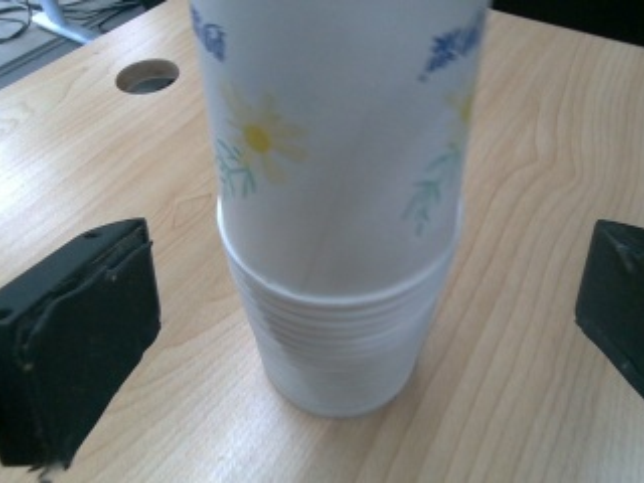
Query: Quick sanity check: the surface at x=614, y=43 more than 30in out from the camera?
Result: no
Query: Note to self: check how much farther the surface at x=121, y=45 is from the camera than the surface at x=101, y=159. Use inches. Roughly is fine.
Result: 3in
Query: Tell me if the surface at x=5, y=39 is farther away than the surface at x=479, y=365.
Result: yes
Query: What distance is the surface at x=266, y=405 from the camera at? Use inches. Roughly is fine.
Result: 7in
